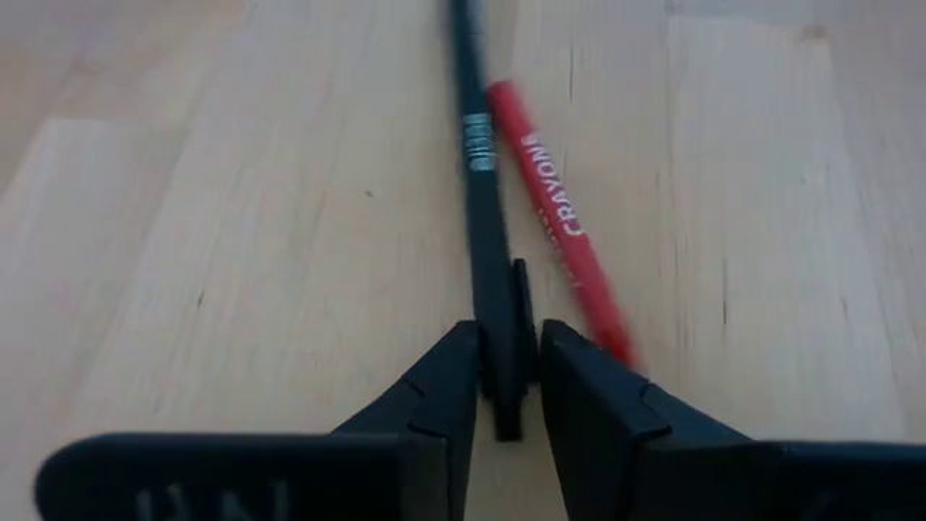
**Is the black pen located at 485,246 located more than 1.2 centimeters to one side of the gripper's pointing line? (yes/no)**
Yes.

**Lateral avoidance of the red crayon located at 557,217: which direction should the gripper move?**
left

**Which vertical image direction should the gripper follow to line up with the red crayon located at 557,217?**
up

